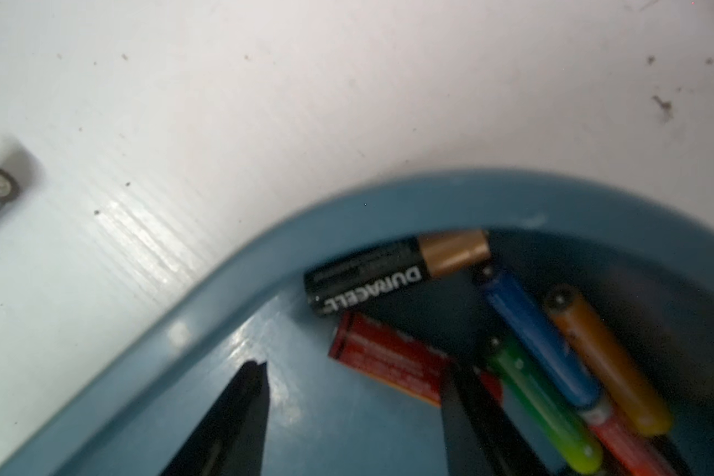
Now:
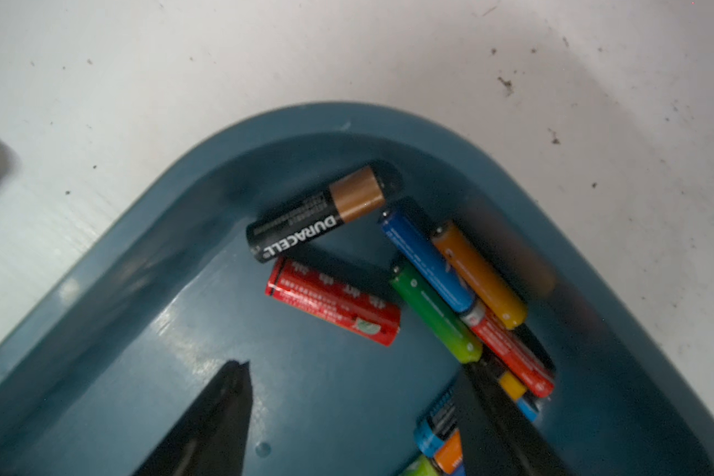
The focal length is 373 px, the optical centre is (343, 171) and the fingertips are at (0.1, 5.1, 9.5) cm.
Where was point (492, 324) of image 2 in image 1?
[621, 427]
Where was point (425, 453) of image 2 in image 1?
out of view
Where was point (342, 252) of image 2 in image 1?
[424, 307]
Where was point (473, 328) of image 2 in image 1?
[594, 428]
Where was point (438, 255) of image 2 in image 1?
[555, 332]
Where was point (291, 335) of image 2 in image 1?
[351, 404]
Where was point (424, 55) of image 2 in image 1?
[551, 62]
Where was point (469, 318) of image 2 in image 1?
[590, 415]
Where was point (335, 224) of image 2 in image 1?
[420, 279]
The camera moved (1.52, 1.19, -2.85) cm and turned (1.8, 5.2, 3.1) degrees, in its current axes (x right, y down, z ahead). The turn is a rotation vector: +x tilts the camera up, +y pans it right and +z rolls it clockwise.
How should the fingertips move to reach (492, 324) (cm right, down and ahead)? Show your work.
Same point in image 1: (621, 427)
Lens distortion: small
Without the rotation = (621, 427) rotated by (-1.8, -5.2, -3.1) degrees = (589, 414)
Disparity in x = 589 − 492 = 97 px
Pixels from centre = 589 − 343 = 246 px
Depth = (focal length × move right − pixels from centre × move ahead) / disparity = (373 × 1.52 − 246 × (-2.85)) / 97 = (566.96 − (-701.1)) / 97 = 1268.06 / 97 = 13.1 cm
Right of the camera ≈ 5.3 cm
Down from the camera ≈ 5.0 cm
Offset = (right, down, depth) − fingertips = (5.3, 5.0, 13.1) − (0.1, 5.1, 9.5) = (5.2, -0.1, 3.6) cm
Would closing now pinch that exact spot? no
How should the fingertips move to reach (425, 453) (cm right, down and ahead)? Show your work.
Same point in image 1: out of view, so can't triangulate
Depth ≈ 14.0 cm
Right of the camera ≈ 3.1 cm
Down from the camera ≈ 9.9 cm
Offset = (right, down, depth) − fingertips = (3.1, 9.9, 14.0) − (0.1, 5.1, 9.5) = (3.0, 4.8, 4.5) cm
Would closing now pinch that exact spot? no
